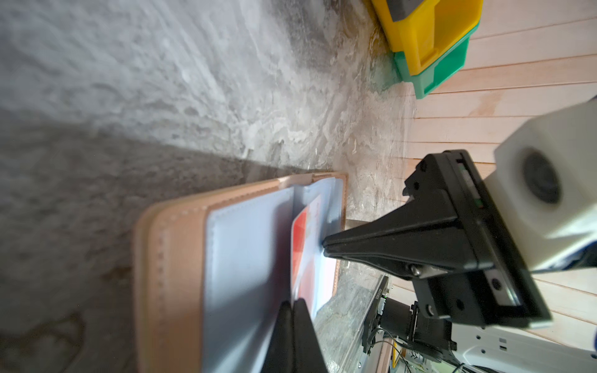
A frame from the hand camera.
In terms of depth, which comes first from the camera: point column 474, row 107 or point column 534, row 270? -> That would be point column 534, row 270.
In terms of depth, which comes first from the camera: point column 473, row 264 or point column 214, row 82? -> That would be point column 214, row 82.
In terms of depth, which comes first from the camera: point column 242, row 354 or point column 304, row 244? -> That would be point column 242, row 354.
